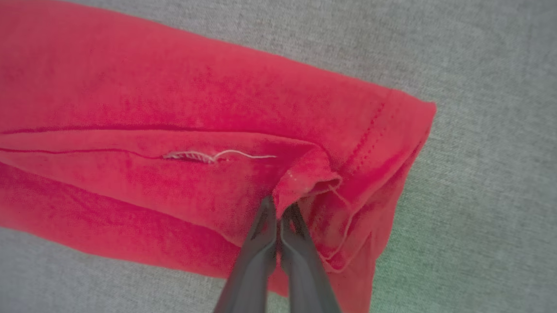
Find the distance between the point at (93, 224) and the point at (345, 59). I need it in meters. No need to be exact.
0.14
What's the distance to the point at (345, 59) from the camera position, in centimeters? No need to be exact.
11
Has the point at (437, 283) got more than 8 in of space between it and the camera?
No.
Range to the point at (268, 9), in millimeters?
111
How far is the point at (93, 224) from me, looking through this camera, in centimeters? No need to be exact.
11
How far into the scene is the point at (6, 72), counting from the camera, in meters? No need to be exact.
0.11
